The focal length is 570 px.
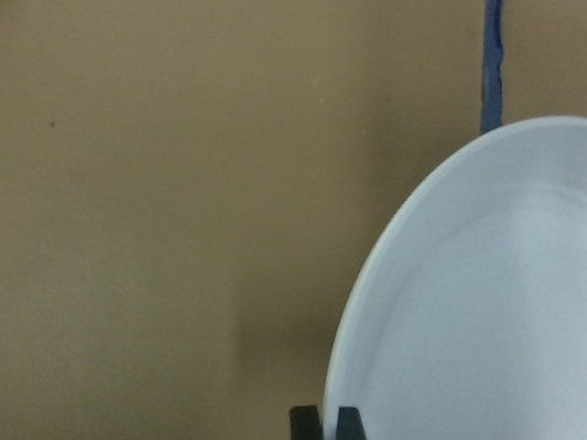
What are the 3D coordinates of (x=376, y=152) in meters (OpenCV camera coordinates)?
(0.034, -0.028, 0.238)

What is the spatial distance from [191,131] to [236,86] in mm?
26

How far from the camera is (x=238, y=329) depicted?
22.4 cm

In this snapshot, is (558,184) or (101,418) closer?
(558,184)

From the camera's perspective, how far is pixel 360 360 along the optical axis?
171 millimetres

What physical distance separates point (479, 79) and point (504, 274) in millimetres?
95

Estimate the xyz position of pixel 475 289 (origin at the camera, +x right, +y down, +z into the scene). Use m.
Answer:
(0.060, 0.023, 0.190)

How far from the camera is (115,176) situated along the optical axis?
222 millimetres

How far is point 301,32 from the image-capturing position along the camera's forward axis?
0.237 meters

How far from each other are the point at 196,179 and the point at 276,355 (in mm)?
77

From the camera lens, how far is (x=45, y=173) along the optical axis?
0.218m

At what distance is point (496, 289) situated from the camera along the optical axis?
19.3 cm

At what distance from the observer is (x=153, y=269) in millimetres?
221

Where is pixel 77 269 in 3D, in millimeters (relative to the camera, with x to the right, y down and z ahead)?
(-83, 19, 217)

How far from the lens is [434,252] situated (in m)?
0.184

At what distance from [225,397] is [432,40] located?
17.0 centimetres

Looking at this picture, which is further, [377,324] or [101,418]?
[101,418]

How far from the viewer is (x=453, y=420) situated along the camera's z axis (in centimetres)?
18.7

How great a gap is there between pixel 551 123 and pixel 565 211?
3.6 centimetres

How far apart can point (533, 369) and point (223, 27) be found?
0.174m
